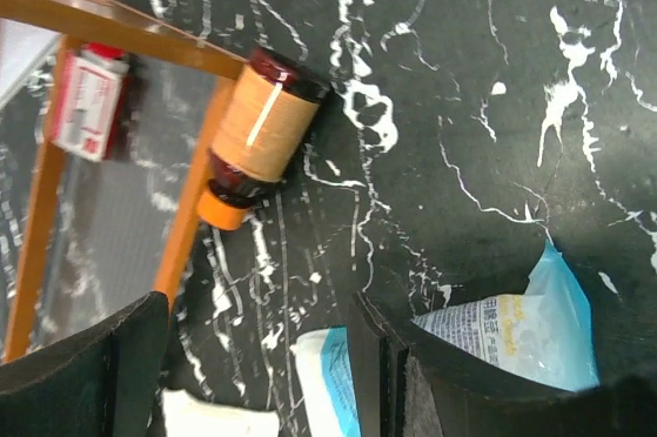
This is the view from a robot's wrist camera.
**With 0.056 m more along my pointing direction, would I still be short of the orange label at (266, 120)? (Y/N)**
Y

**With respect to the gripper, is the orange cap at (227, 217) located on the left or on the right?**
left

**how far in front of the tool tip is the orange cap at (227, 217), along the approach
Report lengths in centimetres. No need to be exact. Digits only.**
10

